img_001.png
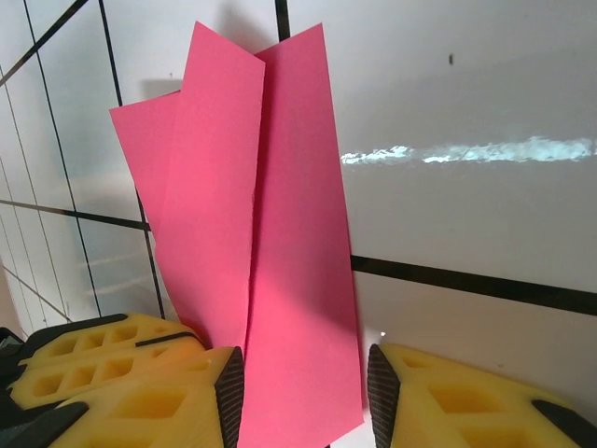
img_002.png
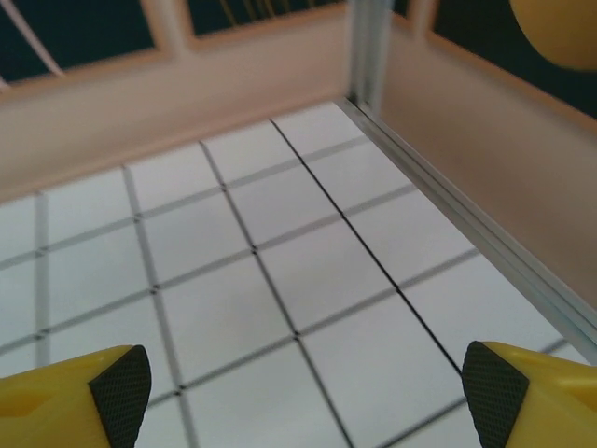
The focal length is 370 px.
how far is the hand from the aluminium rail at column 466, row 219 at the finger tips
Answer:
About 0.335 m
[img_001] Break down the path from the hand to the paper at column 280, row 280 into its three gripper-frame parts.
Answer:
0.008 m left / 0.009 m up / 0.024 m forward
